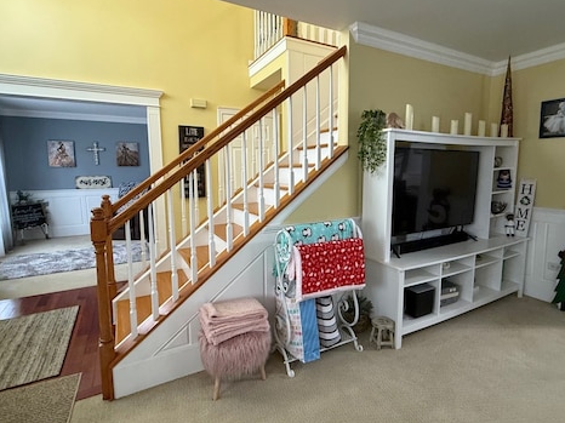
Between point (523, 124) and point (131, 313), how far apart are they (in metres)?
3.92

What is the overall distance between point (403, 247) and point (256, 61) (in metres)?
3.00

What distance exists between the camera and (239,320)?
1.97 meters

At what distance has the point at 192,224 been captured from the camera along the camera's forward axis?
213cm

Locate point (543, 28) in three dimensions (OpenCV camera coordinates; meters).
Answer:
(2.15, -1.51, 2.42)

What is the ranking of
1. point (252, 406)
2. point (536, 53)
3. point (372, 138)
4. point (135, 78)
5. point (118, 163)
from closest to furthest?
point (252, 406) → point (372, 138) → point (536, 53) → point (135, 78) → point (118, 163)

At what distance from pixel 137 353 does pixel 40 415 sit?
542 millimetres

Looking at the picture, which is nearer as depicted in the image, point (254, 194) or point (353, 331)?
point (353, 331)

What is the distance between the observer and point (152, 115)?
3975 millimetres

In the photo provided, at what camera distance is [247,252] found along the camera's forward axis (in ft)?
7.58

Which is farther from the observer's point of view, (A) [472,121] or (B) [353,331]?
(A) [472,121]

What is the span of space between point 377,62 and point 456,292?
217 centimetres

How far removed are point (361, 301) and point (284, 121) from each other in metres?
2.13

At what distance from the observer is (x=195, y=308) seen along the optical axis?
2.17m

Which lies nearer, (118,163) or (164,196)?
(164,196)

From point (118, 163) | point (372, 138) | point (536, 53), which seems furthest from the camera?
point (118, 163)

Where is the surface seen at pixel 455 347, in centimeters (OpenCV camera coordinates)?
(134, 104, 237)

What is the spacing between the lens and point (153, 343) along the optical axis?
2.07 meters

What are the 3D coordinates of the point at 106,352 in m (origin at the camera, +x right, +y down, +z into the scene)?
(-1.01, 0.81, 1.94)

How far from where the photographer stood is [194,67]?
410cm

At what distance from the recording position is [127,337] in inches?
81.3

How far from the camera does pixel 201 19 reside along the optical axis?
160 inches

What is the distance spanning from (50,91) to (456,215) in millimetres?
4388
